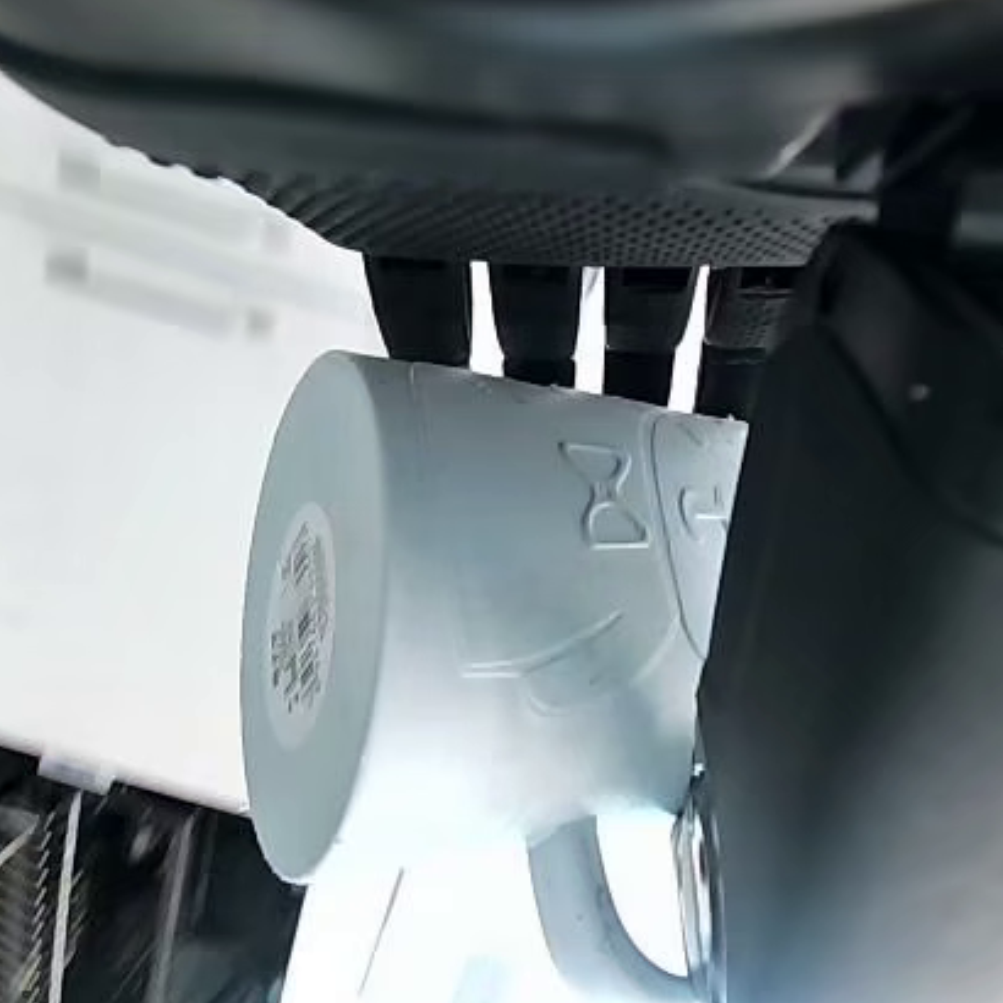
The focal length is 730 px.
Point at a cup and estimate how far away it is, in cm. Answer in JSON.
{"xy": [475, 617], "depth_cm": 8.7}
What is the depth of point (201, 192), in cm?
45.4
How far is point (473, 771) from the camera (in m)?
0.088
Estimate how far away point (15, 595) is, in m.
0.549
